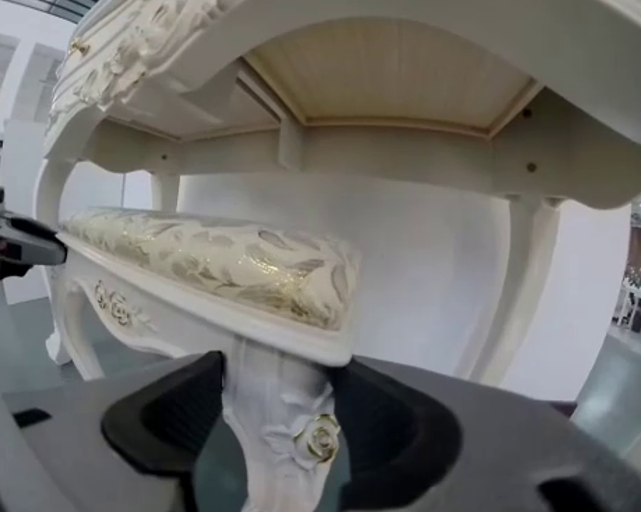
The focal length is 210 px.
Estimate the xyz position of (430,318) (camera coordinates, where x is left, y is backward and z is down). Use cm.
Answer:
(-24.8, -44.9, 13.7)

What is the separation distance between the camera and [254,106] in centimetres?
28.0

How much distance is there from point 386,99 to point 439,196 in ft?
0.78

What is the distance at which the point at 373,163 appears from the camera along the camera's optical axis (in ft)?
1.17

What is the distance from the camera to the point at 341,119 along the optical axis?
32.3 cm

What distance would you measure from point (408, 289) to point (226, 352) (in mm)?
439

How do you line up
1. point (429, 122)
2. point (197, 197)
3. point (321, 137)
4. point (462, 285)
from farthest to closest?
point (197, 197) > point (462, 285) > point (321, 137) > point (429, 122)

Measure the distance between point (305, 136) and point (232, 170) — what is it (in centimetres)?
19.4

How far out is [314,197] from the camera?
483mm

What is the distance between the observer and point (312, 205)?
48.7cm

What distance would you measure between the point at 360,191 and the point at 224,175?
38.4 cm

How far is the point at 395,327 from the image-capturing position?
18.62 inches

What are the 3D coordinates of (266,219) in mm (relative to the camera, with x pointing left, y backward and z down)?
(139, -526, -95)

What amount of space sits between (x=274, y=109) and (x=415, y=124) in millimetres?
225

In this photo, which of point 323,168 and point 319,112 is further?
point 323,168

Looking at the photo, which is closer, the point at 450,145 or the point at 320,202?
the point at 450,145

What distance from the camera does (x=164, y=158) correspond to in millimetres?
453

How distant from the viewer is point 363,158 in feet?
1.18

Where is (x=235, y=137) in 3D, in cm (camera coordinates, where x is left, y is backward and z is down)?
(18.9, -42.1, -28.0)

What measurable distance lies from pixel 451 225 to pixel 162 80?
0.49 meters

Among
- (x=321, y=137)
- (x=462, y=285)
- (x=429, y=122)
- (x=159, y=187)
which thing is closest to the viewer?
(x=429, y=122)

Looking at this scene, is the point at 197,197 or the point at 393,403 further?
the point at 197,197

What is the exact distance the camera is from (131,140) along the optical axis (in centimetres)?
35.8
